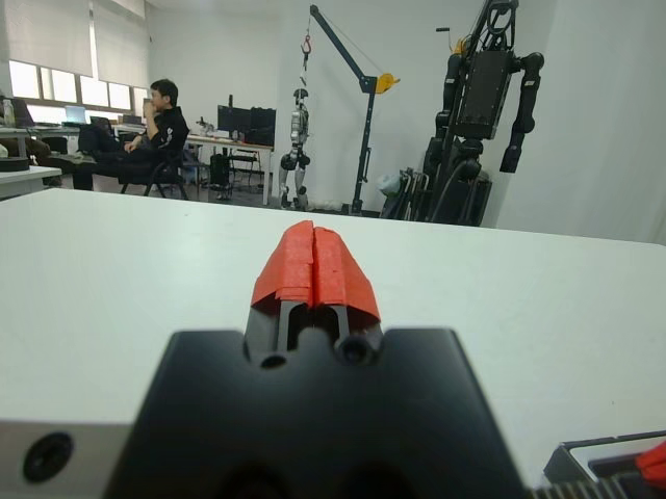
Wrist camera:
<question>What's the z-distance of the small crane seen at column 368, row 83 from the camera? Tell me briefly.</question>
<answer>The distance from the camera to the small crane seen at column 368, row 83 is 206.3cm.</answer>
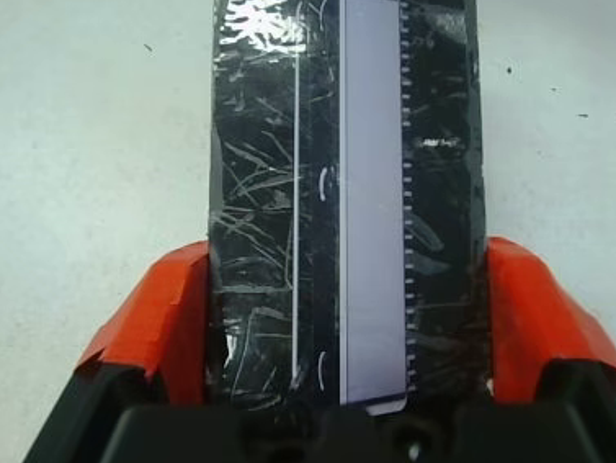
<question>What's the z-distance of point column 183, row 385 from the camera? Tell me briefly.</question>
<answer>The distance from the camera to point column 183, row 385 is 9.2cm.</answer>
